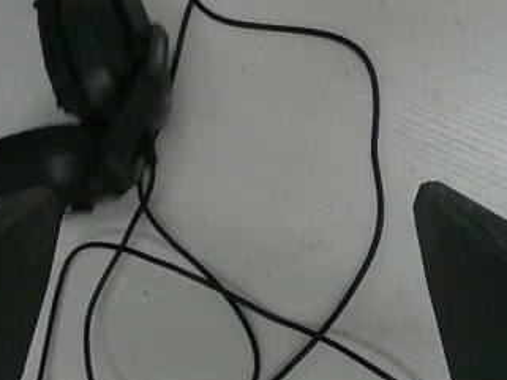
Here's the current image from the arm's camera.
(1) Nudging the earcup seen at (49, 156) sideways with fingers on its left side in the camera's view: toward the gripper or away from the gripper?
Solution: Toward the gripper
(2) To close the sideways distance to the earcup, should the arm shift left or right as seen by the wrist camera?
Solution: Left
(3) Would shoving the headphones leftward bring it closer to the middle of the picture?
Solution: No
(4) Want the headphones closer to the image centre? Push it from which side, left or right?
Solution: Left
